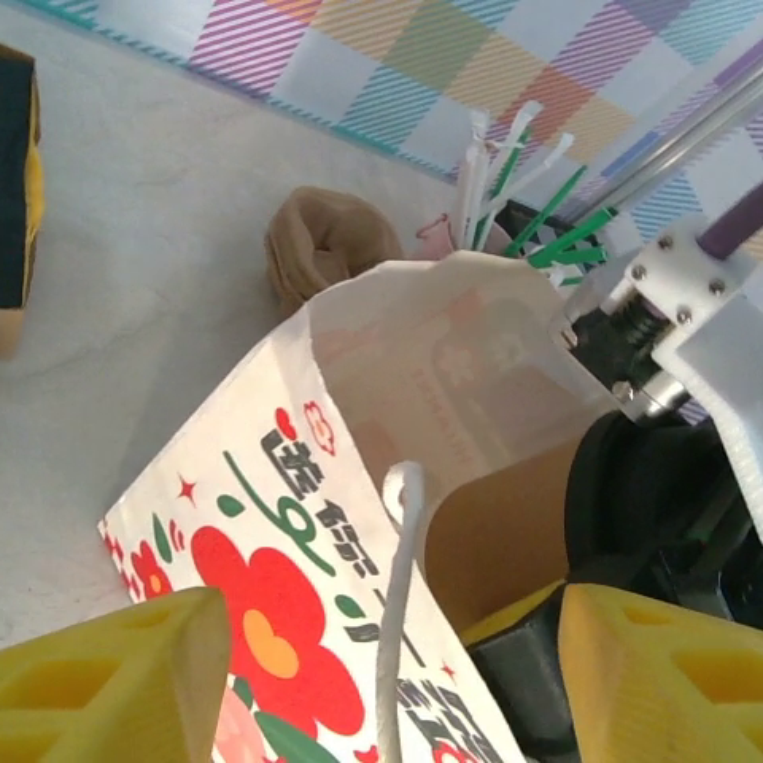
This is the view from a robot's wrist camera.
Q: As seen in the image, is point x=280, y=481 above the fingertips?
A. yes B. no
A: A
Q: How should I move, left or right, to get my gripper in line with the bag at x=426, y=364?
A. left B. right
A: B
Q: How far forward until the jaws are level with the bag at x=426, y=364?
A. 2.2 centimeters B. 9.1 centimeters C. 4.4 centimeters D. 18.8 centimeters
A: D
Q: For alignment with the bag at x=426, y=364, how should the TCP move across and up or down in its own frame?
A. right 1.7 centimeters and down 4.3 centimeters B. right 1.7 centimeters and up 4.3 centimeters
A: A
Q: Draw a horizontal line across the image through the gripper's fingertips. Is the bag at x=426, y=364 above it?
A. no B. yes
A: B
